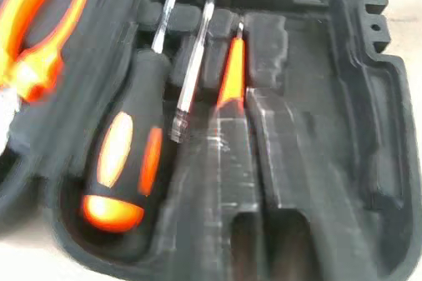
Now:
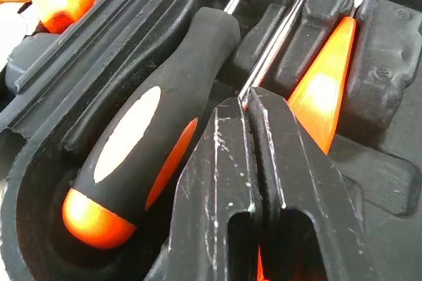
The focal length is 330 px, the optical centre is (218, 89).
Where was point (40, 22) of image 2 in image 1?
[20, 97]
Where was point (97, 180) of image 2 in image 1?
[108, 185]
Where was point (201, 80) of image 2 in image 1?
[155, 102]
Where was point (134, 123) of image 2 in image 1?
[120, 143]
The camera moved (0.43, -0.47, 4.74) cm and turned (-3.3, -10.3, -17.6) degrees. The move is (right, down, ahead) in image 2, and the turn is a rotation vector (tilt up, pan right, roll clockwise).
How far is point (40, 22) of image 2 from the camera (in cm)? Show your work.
Match in image 1: (20, 97)
Lens distortion: small
Without the rotation = (20, 97) rotated by (3.3, 10.3, 17.6) degrees = (101, 31)
Parallax in x = 101 - 40 = 61 px
Pixels from centre = 101 - 218 = -117 px
Depth = (focal length × move right - pixels from centre × move ahead) / parallax = (330 × 0.43 - (-117) × 4.74) / 61 = (141.9 - (-554.58)) / 61 = 696.48 / 61 = 11.4 cm
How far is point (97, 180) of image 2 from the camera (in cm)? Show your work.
Match in image 1: (108, 185)
Lens distortion: small
Without the rotation = (108, 185) rotated by (3.3, 10.3, 17.6) degrees = (152, 134)
Parallax in x = 152 - 97 = 55 px
Pixels from centre = 152 - 218 = -66 px
Depth = (focal length × move right - pixels from centre × move ahead) / parallax = (330 × 0.43 - (-66) × 4.74) / 55 = (141.9 - (-312.84)) / 55 = 454.74 / 55 = 8.3 cm
